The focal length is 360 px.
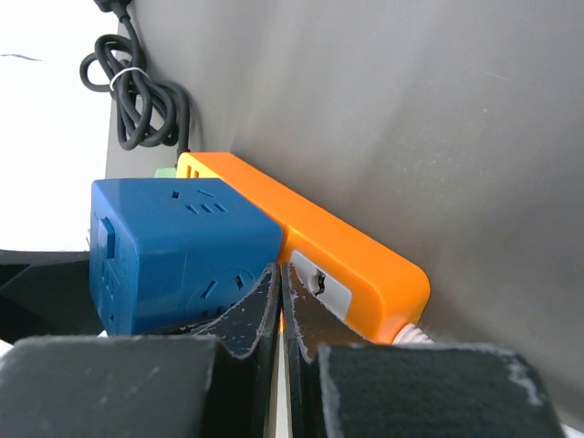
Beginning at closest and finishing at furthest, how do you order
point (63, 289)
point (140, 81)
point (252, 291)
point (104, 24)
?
point (252, 291)
point (63, 289)
point (140, 81)
point (104, 24)

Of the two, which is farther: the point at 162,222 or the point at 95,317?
the point at 95,317

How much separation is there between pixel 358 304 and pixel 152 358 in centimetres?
10.2

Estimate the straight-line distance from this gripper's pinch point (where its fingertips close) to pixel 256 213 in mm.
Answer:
26

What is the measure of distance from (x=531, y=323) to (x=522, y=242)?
0.086 ft

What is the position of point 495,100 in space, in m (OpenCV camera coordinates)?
(0.067, -0.040, 0.116)

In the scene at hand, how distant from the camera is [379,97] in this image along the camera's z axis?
150 millimetres

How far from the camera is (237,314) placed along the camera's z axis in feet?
0.298

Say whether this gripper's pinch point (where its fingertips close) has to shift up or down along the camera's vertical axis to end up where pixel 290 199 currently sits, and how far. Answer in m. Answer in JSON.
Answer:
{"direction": "up", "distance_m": 0.031}

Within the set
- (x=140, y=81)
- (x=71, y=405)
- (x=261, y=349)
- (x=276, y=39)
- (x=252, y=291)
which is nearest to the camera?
(x=71, y=405)

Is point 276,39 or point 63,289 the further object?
point 276,39

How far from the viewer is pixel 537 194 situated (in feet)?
0.359

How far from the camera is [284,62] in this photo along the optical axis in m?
0.192

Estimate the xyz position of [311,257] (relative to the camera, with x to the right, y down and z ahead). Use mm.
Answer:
(8, 14, 142)

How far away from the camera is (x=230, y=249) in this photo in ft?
0.433

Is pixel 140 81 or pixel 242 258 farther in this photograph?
pixel 140 81

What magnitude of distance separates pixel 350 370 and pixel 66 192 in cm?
62.0

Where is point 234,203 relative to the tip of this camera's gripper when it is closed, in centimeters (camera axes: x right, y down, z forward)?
(-2.1, -2.8, 0.8)

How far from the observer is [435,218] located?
0.444ft

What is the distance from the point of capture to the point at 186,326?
13.0cm

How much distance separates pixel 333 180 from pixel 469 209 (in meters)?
0.065

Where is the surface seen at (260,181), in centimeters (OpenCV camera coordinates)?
(-1.7, -2.2, 19.1)

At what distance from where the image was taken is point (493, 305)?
122mm

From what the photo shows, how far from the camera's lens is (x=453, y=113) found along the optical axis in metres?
0.127

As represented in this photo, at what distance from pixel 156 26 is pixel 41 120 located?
260mm

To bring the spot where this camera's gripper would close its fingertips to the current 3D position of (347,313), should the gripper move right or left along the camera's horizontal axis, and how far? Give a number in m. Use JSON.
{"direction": "right", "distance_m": 0.024}
